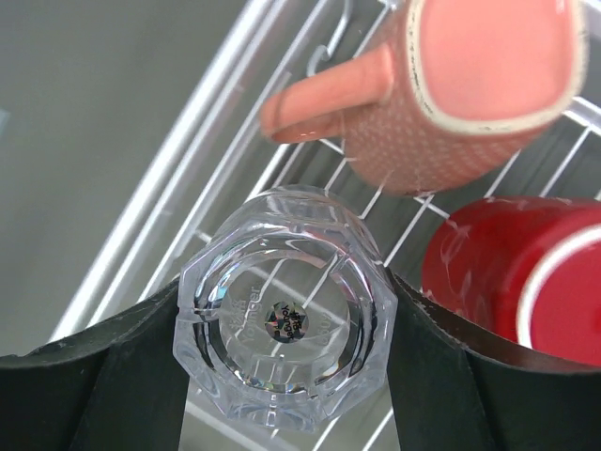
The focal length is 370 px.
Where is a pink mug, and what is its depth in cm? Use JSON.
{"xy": [457, 82], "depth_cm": 10.3}
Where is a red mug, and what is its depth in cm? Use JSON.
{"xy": [512, 263], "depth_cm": 12.9}
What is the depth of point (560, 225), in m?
0.125
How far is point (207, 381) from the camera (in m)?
0.108
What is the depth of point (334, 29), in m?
0.244
